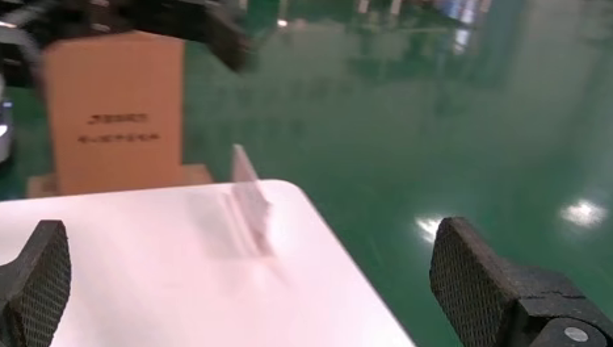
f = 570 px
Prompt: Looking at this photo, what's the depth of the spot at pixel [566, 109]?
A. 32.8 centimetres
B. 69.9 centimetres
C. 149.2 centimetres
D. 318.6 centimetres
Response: D

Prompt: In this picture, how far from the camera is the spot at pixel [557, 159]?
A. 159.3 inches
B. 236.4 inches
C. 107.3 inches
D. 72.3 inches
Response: C

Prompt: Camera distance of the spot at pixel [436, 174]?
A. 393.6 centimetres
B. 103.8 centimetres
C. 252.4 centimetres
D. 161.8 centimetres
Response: C

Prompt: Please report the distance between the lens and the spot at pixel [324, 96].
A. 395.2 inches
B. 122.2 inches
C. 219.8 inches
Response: B

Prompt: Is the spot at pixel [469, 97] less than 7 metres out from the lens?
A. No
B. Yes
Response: B

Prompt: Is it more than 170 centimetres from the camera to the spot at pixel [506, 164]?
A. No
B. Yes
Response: B

